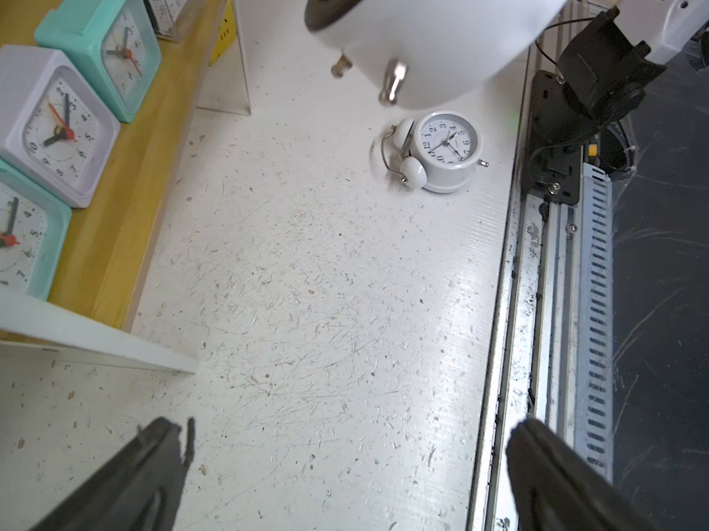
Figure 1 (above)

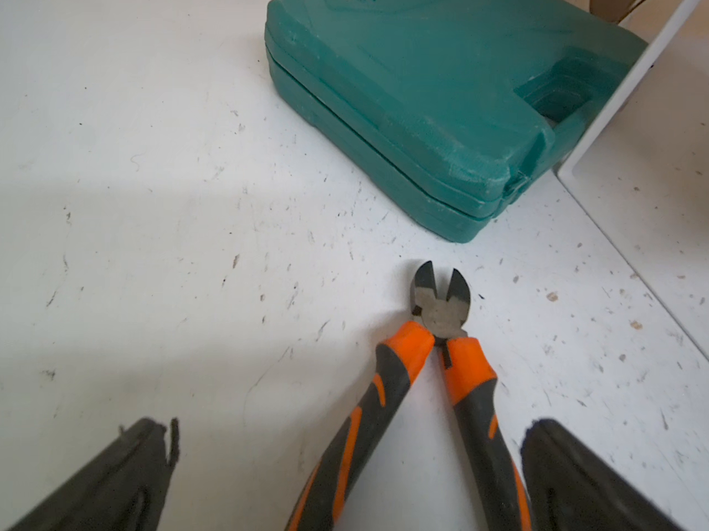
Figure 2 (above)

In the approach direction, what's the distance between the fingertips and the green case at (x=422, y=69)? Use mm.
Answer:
about 168mm
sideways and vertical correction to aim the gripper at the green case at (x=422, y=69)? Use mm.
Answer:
right by 44mm, then up by 68mm
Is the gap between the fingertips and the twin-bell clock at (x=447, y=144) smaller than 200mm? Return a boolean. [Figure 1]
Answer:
false
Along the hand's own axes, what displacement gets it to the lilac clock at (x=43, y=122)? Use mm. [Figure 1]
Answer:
left by 152mm, then up by 49mm, then forward by 126mm
